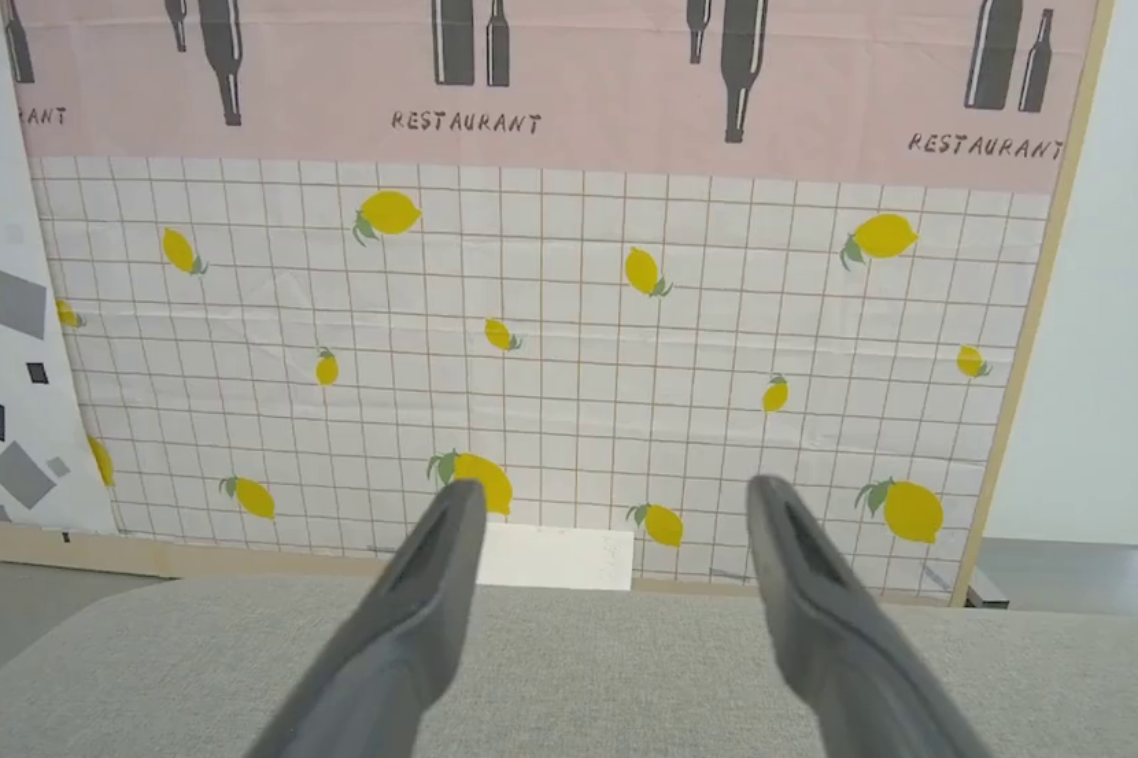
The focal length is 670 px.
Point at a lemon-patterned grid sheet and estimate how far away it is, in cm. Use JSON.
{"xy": [595, 340], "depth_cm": 83.7}
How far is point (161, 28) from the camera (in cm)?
73.8
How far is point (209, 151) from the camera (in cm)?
78.4
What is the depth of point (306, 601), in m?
0.41
